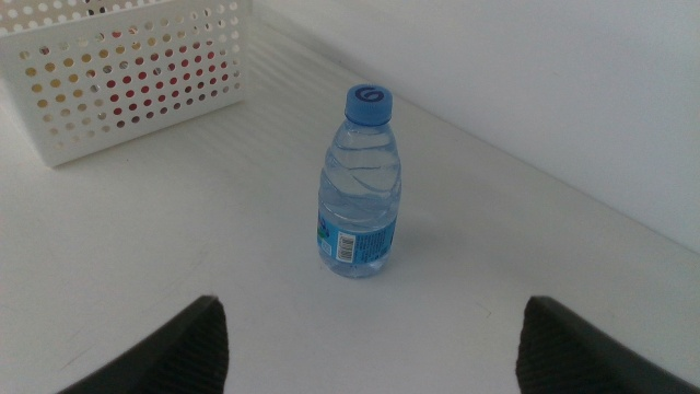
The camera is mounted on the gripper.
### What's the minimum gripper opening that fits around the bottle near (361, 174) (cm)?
Approx. 6.1 centimetres

